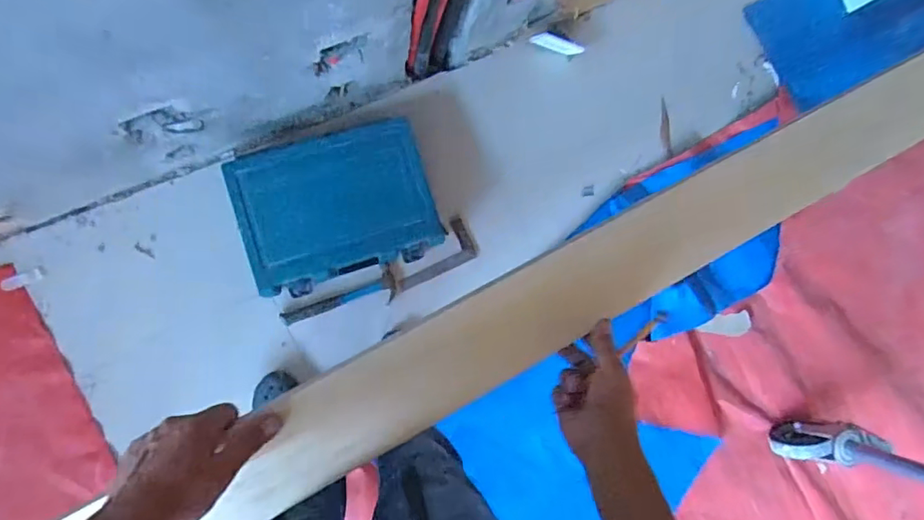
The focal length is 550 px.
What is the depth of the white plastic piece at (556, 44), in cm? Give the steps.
Edges: (534, 35), (582, 53)
Physical size ~ 12.9 cm
Apparent size = sqrt((582 - 534)**2 + (53 - 35)**2) = 51 px
Depth = focal length * physical size / apparent size = 550 * 12.9 / 51 = 139.1 cm
